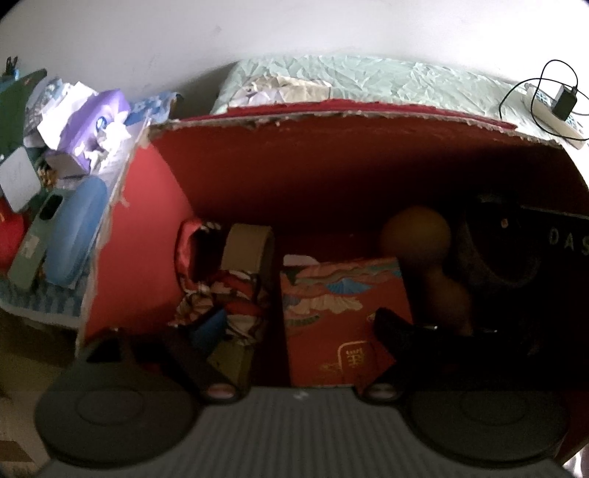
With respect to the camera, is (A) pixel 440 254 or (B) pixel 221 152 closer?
(B) pixel 221 152

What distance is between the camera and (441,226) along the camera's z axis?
0.602 feet

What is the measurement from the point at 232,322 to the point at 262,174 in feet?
0.328

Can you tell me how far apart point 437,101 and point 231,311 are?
413 millimetres

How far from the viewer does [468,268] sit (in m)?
0.174

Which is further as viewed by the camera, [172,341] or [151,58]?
[151,58]

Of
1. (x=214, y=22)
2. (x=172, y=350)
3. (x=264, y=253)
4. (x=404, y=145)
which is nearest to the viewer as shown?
(x=172, y=350)

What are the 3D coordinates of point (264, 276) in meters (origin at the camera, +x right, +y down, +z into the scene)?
(-0.028, 0.022, 0.193)

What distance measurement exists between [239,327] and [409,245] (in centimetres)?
13.0

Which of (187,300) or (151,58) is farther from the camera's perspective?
(151,58)

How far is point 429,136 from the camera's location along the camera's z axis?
0.466 feet

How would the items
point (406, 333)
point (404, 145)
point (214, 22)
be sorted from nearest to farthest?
point (406, 333) → point (404, 145) → point (214, 22)

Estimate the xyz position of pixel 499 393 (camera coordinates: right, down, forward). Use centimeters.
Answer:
(5.1, 3.9, 4.9)

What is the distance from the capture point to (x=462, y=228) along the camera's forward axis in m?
0.175

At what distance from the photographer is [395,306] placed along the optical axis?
163 millimetres

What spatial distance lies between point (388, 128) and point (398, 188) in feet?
0.182

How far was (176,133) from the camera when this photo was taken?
135 mm

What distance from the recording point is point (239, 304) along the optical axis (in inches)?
6.99

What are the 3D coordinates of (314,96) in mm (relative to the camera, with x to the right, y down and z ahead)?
(15, -205, 340)

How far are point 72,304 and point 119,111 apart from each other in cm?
32.1

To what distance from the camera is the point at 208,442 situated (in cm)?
4.1

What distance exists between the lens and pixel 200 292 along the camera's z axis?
0.183 m

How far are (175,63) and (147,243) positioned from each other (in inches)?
19.07
